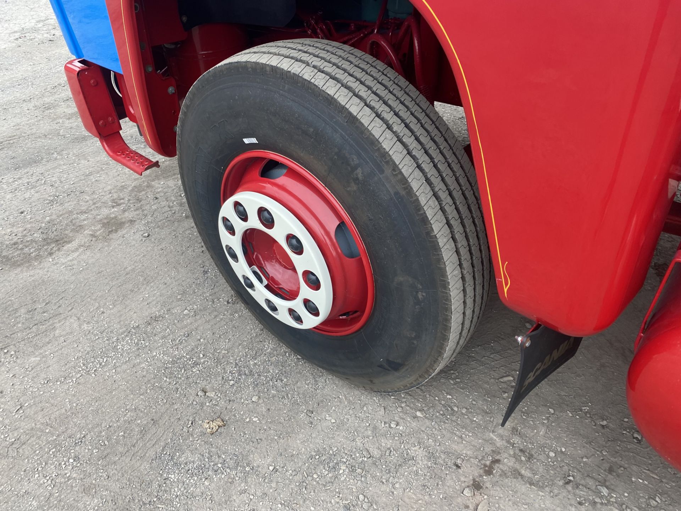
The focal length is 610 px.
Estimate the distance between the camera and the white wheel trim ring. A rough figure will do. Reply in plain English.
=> It's 1.7 m away.
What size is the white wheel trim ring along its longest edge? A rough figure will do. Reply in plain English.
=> 0.4 m or so.
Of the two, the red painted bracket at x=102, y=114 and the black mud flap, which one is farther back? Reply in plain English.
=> The red painted bracket is more distant.
